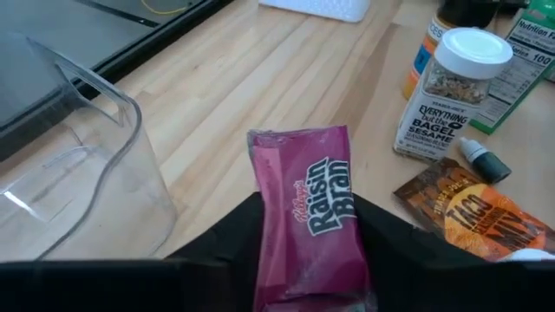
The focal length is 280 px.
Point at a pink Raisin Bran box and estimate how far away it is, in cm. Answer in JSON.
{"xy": [313, 278], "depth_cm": 8.2}
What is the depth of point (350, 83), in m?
0.332
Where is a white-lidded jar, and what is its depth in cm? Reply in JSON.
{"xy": [473, 55], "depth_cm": 18.1}
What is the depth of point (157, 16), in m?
2.107
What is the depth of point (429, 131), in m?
0.231
